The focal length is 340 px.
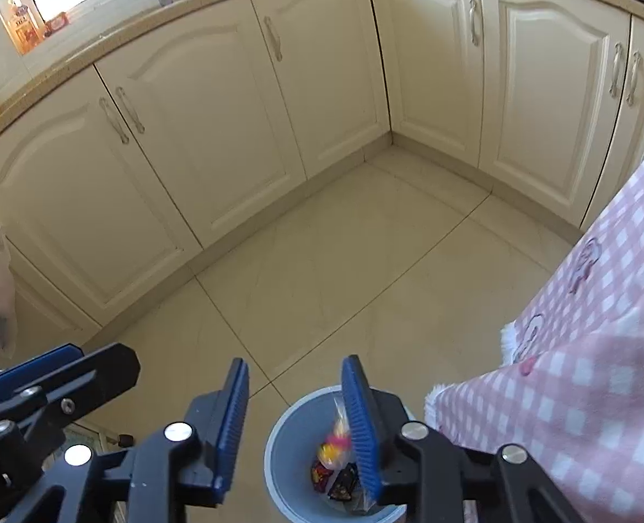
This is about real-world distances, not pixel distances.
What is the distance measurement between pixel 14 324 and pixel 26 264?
16.8cm

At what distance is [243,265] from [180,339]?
0.313 m

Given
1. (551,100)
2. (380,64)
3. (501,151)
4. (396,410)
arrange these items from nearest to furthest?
1. (396,410)
2. (551,100)
3. (501,151)
4. (380,64)

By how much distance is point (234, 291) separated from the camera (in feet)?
3.344

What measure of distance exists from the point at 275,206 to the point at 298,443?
31.49 inches

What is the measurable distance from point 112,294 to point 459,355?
3.282 ft

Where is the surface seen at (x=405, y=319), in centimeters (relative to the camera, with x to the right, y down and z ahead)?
(22.0, 15.0, 86.2)

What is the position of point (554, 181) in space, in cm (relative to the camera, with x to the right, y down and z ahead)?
(70.5, -25.0, 82.8)

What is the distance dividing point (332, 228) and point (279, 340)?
0.420 metres

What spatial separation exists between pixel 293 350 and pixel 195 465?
81.8 cm

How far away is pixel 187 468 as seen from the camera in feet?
0.210

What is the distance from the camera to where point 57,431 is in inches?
2.70

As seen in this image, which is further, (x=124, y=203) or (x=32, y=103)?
(x=124, y=203)

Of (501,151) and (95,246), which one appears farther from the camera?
(501,151)

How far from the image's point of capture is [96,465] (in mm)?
55

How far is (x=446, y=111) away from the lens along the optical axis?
102.4cm

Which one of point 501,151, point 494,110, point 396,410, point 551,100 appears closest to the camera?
point 396,410

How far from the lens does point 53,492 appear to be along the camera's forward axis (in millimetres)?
42

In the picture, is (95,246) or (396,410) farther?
(95,246)

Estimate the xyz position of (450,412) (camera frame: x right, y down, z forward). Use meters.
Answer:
(0.137, 0.153, 0.310)

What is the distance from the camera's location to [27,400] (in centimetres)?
6.3

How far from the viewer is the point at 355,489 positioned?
565mm

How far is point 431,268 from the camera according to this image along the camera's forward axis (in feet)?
3.121
